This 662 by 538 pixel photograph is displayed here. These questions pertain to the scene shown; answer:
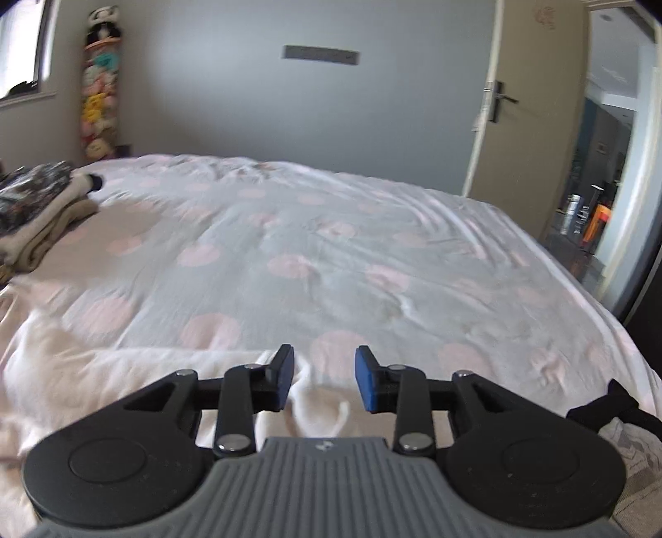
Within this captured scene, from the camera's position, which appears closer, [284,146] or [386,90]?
[386,90]

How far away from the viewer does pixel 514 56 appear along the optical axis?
3.816 ft

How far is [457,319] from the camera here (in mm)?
417

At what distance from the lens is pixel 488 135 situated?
4.747 ft

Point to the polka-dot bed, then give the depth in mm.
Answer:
[331, 257], 523 mm

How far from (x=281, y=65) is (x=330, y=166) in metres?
0.709

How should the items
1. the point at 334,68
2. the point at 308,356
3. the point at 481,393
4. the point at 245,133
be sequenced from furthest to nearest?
the point at 245,133
the point at 334,68
the point at 308,356
the point at 481,393

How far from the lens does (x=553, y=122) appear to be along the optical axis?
4.461 ft

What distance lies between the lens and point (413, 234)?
65.5 cm

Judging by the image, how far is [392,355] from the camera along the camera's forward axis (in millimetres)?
348

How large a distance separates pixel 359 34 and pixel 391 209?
135.6cm

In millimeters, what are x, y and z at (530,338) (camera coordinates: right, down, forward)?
(316, 92, 397)

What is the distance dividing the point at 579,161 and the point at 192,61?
5.358 m

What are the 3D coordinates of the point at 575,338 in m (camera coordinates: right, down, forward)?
(0.441, 0.105, 0.407)

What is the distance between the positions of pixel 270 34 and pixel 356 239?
1.629 m

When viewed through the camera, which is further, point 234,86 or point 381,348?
point 234,86

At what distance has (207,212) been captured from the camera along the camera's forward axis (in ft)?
2.044

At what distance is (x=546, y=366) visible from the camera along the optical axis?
13.67 inches
